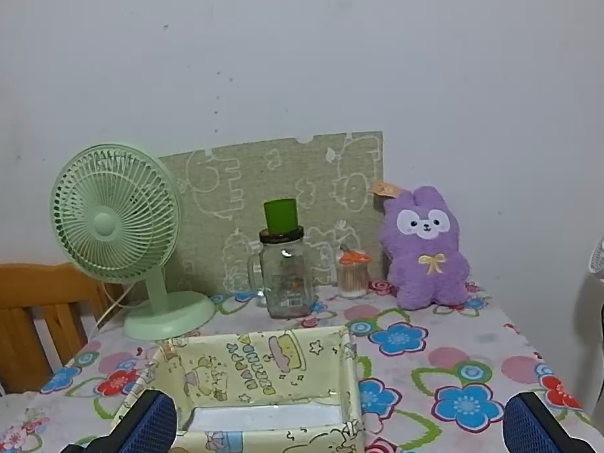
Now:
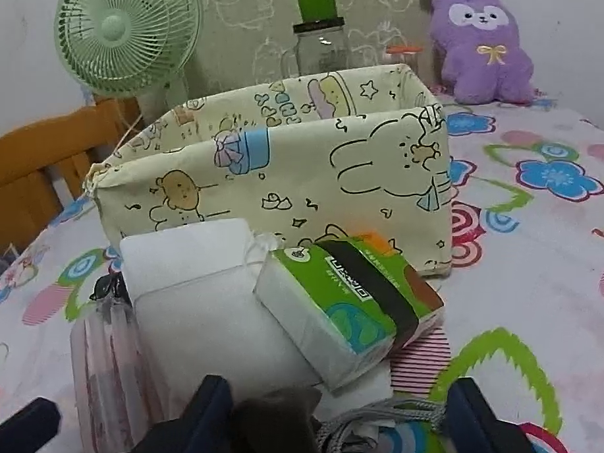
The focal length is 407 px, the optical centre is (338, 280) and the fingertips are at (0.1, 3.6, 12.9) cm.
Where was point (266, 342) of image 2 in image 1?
out of view
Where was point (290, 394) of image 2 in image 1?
out of view
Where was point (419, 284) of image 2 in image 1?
out of view
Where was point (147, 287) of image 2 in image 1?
out of view
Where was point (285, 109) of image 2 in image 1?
[250, 358]
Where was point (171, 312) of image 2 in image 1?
out of view
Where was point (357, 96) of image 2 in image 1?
[307, 352]
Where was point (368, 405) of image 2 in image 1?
out of view
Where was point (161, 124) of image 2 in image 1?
[153, 363]
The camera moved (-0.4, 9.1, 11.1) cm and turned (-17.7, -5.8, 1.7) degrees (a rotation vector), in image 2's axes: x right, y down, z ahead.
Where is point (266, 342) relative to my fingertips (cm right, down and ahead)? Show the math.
Match in image 1: out of view, so can't triangulate
Estimated depth ≈ 15.3 cm
Right of the camera = (x - centre x) × depth / focal length = (266 - 338) × 15.3 / 407 = -2.7 cm
Down from the camera = (y - centre y) × depth / focal length = (342 - 280) × 15.3 / 407 = 2.3 cm
From the fingertips = (right, down, depth) - fingertips = (-2.7, 2.3, 15.3) - (0.1, 3.6, 12.9) = (-2.8, -1.3, 2.4) cm
Between the fingers? no
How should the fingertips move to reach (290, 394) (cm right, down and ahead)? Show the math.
Match in image 1: out of view, so can't triangulate
Estimated depth ≈ 11.6 cm
Right of the camera ≈ -1.4 cm
Down from the camera ≈ 3.4 cm
From the fingertips = (right, down, depth) - fingertips = (-1.4, 3.4, 11.6) - (0.1, 3.6, 12.9) = (-1.5, -0.2, -1.3) cm
Between the fingers? yes
